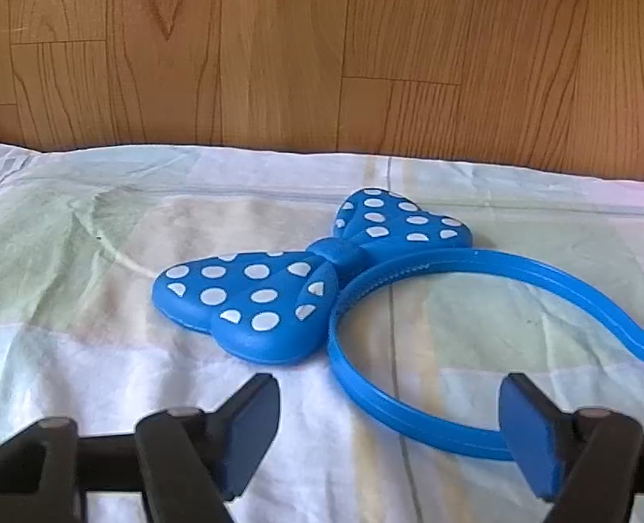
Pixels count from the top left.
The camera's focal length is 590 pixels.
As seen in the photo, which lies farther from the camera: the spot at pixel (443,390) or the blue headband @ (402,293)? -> The blue headband @ (402,293) is more distant.
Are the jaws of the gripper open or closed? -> The jaws of the gripper are open.
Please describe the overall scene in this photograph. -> A blue headband with a white-dotted bow rests on a pale, multicoloured cloth. A surface with a wood-grain pattern is visible beyond the cloth. The dark jaws of a gripper extend into the view from the lower edge.
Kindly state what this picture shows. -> The picture shows a blue headband with a polka-dot bow lying on a pale patterned cloth in front of a gripper.
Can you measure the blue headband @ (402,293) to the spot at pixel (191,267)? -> Approximately 94 mm.
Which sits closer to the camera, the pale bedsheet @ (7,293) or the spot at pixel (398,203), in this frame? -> It's the pale bedsheet @ (7,293).
